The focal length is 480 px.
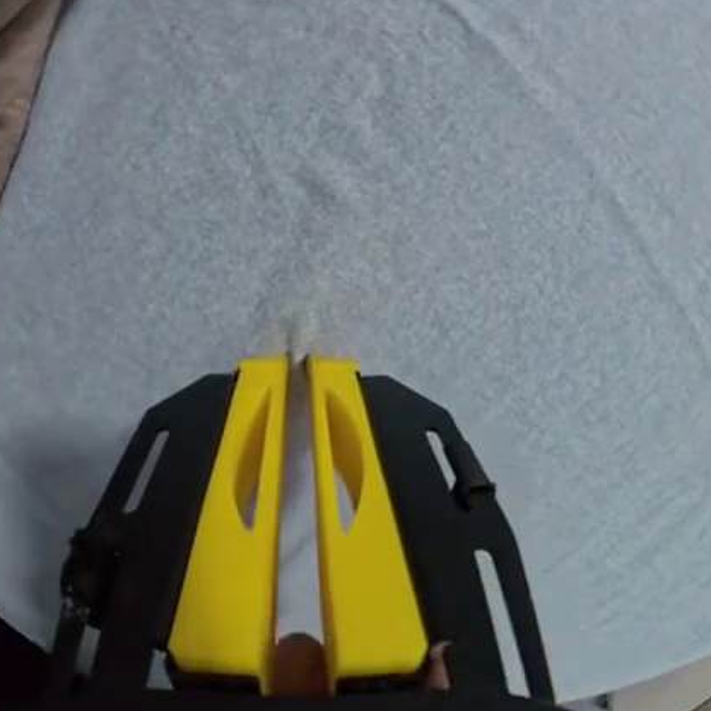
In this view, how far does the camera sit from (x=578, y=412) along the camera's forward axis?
174mm

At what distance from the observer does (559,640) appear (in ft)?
0.677

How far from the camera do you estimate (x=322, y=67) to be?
145mm

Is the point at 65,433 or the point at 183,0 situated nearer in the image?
the point at 183,0

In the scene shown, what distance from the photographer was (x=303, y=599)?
0.202 m

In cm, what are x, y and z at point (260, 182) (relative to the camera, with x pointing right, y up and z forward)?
(-3.1, 5.9, 15.5)

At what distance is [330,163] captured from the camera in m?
0.153

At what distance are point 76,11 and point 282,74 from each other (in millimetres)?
89

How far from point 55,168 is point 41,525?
0.557 ft

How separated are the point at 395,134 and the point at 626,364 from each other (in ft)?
0.393

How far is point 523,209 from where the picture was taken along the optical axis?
0.156 metres

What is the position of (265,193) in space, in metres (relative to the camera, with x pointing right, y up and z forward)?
(-0.030, 0.055, 0.156)

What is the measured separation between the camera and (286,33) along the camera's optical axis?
14.2cm

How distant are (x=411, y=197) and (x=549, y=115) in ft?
0.191

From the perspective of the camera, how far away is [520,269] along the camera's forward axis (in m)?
0.161

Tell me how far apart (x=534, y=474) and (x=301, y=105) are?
161 mm

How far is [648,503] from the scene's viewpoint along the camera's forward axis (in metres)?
0.185

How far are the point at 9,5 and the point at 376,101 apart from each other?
13.9 cm

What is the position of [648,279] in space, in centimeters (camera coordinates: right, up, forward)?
(11.1, 3.0, 16.1)

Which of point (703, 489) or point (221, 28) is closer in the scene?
point (221, 28)
